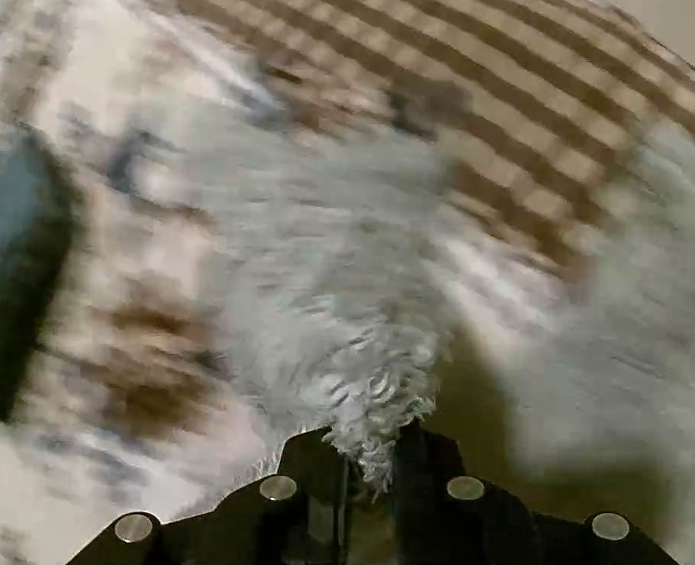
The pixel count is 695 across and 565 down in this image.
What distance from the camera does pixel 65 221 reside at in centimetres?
54.3

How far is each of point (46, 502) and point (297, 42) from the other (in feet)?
2.40

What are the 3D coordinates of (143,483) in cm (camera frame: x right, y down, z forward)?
(-23.9, 23.4, 47.9)

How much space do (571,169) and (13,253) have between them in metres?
0.66

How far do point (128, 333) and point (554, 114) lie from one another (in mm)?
475

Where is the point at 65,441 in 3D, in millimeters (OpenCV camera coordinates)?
(-396, 223, 549)

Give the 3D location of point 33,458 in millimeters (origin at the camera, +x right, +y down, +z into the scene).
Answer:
(-498, 279, 589)

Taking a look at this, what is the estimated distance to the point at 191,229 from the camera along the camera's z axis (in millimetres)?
467

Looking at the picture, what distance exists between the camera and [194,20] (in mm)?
468

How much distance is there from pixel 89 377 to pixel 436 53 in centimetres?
52.6

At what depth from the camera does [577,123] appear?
289 millimetres

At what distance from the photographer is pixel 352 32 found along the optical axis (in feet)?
1.22

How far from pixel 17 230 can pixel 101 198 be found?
5.75 inches

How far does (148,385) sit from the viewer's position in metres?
0.48

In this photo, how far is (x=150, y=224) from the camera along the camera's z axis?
49.3cm

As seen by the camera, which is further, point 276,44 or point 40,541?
point 40,541

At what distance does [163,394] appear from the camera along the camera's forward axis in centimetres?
46.5

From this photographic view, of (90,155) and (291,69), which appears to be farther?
(90,155)

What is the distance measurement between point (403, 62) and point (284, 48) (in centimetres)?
12.5

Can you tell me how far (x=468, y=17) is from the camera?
1.091 ft
